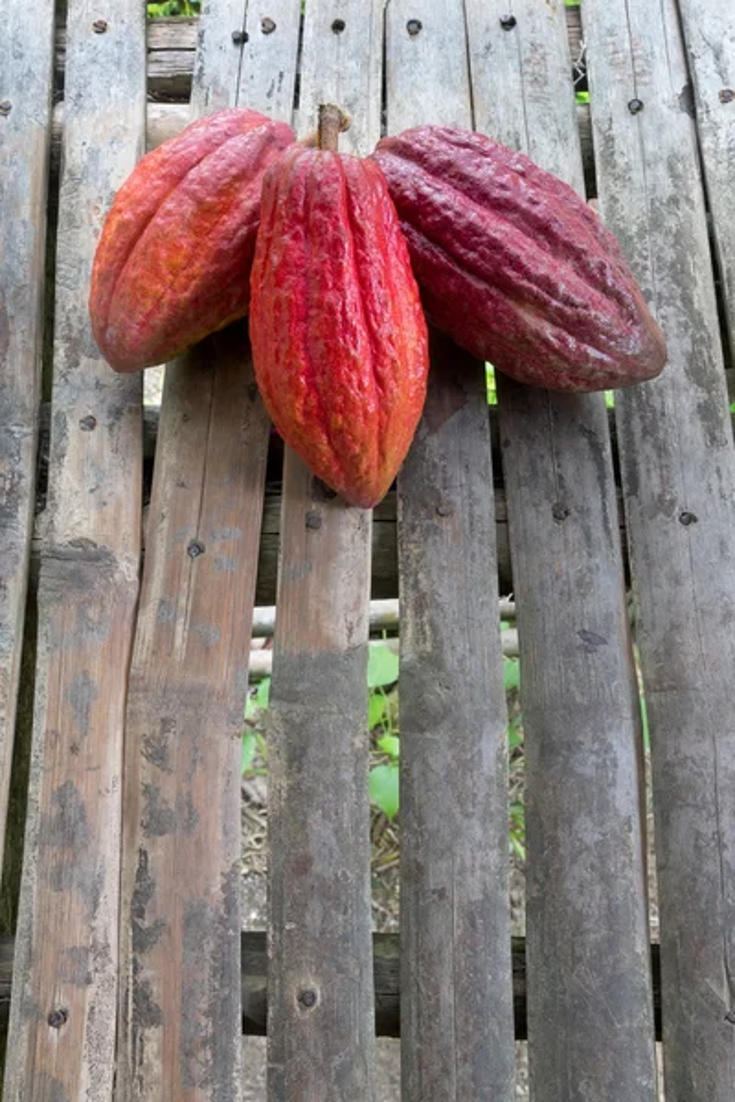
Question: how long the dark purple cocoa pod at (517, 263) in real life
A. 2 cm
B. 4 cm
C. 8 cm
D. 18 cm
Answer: D

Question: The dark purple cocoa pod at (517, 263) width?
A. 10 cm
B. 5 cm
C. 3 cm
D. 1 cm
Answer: A

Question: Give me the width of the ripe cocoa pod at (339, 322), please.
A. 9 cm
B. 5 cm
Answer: A

